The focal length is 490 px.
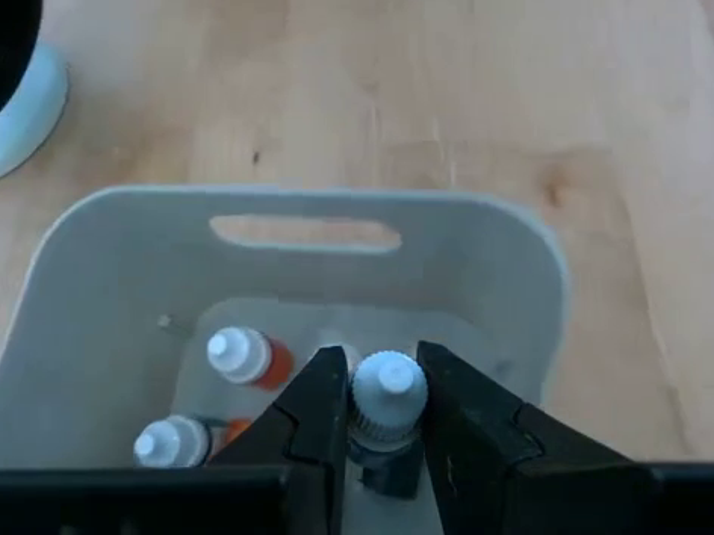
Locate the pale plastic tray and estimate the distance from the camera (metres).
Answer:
[115, 268], 0.154 metres

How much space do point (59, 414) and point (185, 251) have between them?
0.063 m

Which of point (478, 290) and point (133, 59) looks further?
point (133, 59)

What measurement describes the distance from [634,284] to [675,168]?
0.052 m

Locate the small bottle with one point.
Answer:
[389, 392]

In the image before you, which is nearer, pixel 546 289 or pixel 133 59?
pixel 546 289

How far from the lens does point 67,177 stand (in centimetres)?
25.2

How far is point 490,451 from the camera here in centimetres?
6.5

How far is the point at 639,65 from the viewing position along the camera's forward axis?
0.215 metres

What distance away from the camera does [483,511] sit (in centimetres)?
6.8

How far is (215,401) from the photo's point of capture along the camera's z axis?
19.1 cm

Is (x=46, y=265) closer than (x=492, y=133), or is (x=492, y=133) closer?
(x=46, y=265)

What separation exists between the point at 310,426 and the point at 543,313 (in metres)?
0.081

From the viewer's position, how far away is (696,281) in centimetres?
17.8

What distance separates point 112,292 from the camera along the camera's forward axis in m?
0.156

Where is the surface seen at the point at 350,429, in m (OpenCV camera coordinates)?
(-0.001, 0.030, 0.090)

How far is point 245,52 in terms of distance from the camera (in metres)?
0.261

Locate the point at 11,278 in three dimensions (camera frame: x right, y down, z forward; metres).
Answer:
(-0.174, 0.006, 0.235)

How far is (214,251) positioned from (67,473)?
0.139 m
